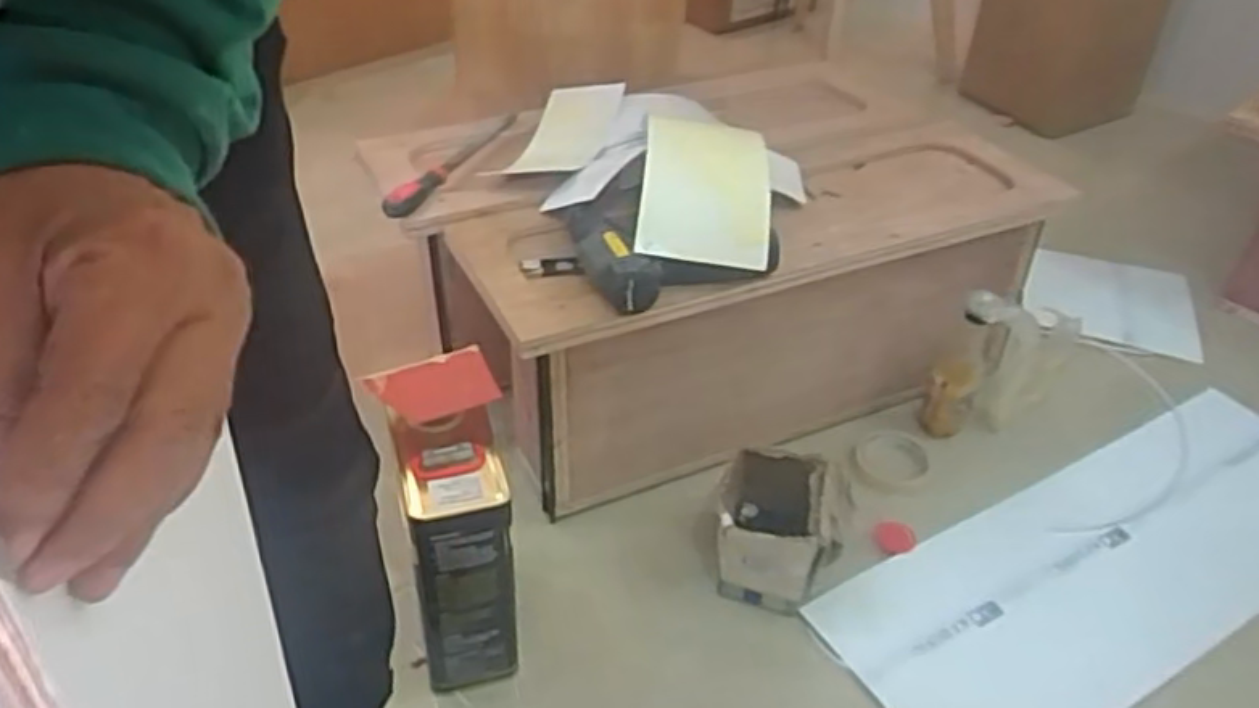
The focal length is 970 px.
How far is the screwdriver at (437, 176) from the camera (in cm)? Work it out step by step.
Opposite edges: (382, 209), (516, 120)
True size parallel to the image plane ≈ 19.1 cm
Apparent size = √((516 - 382)² + (209 - 120)²) = 161 px
Distance from the camera = focal length × true size / apparent size = 970 × 19.1 / 161 = 115.1 cm
